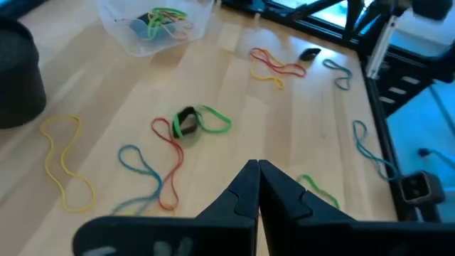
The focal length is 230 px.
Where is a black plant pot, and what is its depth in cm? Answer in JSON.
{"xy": [23, 95], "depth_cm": 27.1}
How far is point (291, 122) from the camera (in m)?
0.423
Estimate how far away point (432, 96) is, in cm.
230.4
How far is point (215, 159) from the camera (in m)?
0.341
